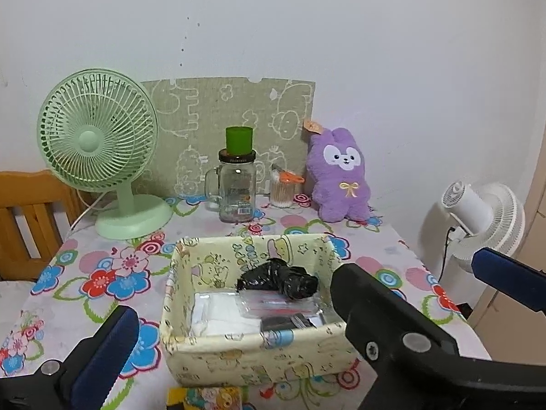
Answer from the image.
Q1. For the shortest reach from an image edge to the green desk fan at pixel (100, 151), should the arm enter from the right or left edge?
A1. Left

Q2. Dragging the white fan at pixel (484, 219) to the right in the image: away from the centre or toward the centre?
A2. Away from the centre

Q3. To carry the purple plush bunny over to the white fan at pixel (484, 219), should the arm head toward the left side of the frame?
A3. No

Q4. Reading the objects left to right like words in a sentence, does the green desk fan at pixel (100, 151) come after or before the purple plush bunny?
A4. Before

